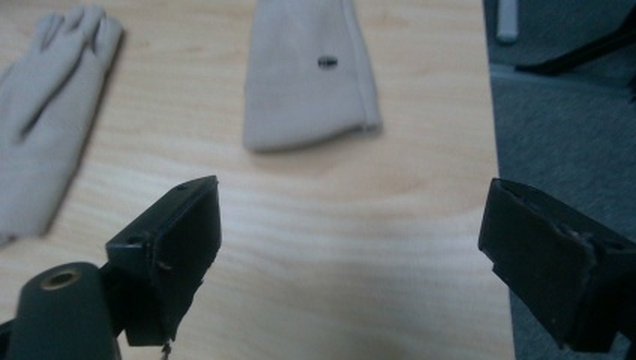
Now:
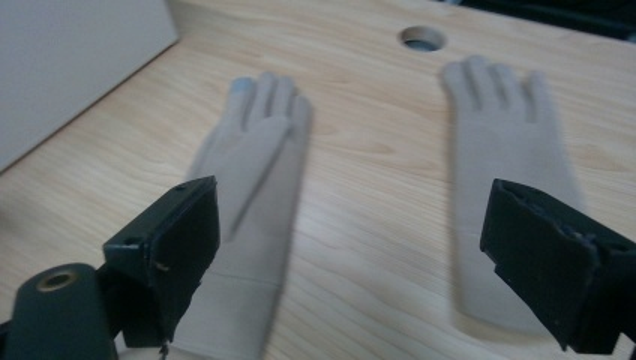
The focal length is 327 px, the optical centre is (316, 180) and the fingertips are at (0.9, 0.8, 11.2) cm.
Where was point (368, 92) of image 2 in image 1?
[183, 8]
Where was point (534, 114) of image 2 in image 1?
out of view
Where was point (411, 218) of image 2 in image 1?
[214, 93]
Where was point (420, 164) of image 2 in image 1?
[228, 53]
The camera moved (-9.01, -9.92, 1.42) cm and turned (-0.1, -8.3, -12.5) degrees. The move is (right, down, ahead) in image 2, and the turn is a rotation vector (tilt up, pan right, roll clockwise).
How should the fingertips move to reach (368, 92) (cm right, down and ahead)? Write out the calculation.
Same point in image 1: (183, 8)
Lens distortion: small
Corrected for the turn = (183, 8) rotated by (0.1, 8.3, 12.5) degrees = (273, -5)
Disparity in y = -5 - 92 = -97 px
Pixels from centre = -5 - 180 = -185 px
Depth = (focal length × move down - pixels from centre × move ahead) / disparity = (327 × (-9.92) - (-185) × 1.42) / (-97) = (-3243.84 - (-262.7)) / (-97) = -2981.14 / (-97) = 30.7 cm
Right of the camera = (x - centre x) × depth / focal length = (368 - 316) × 30.7 / 327 = 4.9 cm
Down from the camera = (y - centre y) × depth / focal length = (92 - 180) × 30.7 / 327 = -8.3 cm
Offset = (right, down, depth) - fingertips = (4.9, -8.3, 30.7) - (0.9, 0.8, 11.2) = (4.0, -9.1, 19.5) cm
Between the fingers? no
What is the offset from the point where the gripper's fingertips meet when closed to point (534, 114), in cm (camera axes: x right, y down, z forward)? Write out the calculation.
Same point in image 1: out of view, so can't triangulate
Depth by eye ≈ 25.3 cm
Right of the camera ≈ 17.1 cm
Down from the camera ≈ -5.2 cm
Offset = (right, down, depth) - fingertips = (17.1, -5.2, 25.3) - (0.9, 0.8, 11.2) = (16.2, -6.0, 14.1) cm
Between the fingers? no
